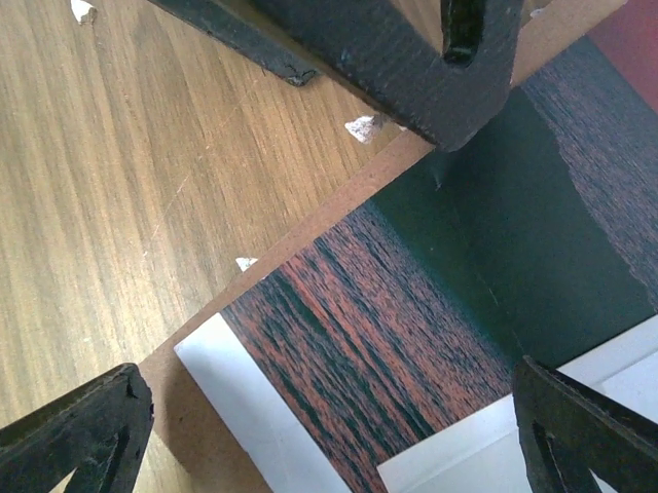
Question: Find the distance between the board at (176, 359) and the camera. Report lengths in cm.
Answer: Roughly 10.8 centimetres.

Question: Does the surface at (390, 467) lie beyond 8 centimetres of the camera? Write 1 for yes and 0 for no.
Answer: 1

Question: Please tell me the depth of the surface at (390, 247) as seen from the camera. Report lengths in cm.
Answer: Somewhere near 11.2 centimetres.

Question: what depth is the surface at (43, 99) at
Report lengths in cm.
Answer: About 12.5 centimetres.

